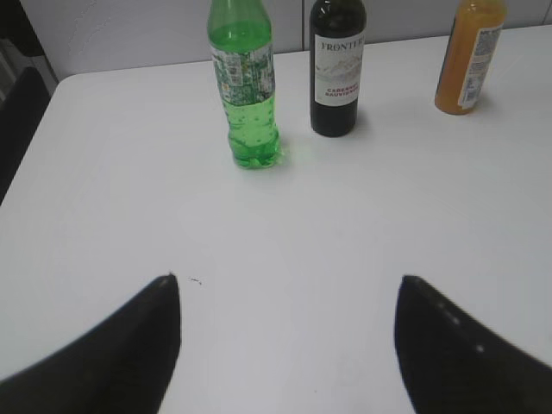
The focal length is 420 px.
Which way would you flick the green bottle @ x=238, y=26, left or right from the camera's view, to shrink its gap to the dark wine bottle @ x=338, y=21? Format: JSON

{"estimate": "right"}

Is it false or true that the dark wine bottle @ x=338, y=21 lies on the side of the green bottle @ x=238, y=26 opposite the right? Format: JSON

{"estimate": "false"}

